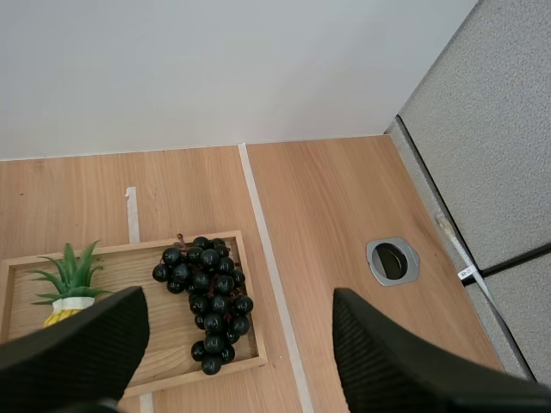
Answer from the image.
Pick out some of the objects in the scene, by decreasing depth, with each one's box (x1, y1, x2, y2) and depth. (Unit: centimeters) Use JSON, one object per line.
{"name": "wooden tray", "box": [0, 231, 267, 397], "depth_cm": 35.3}
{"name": "black grape bunch", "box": [152, 234, 253, 375], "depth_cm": 34.6}
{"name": "toy pineapple", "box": [29, 241, 109, 327], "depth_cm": 32.0}

